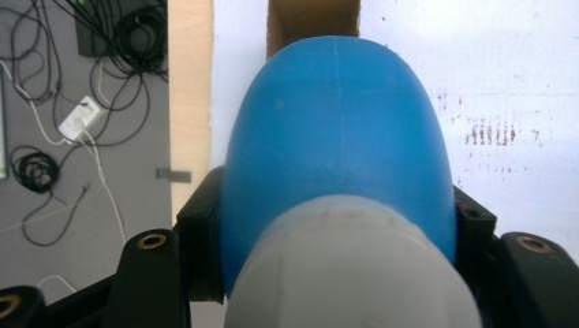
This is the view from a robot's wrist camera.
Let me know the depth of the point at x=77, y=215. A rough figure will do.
Approx. 1207 mm

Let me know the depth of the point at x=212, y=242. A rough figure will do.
Approx. 83 mm

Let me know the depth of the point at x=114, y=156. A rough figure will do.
Approx. 1155 mm

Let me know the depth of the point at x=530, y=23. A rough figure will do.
Approx. 431 mm

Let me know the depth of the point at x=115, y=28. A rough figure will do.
Approx. 1063 mm

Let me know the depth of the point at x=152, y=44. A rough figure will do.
Approx. 1056 mm

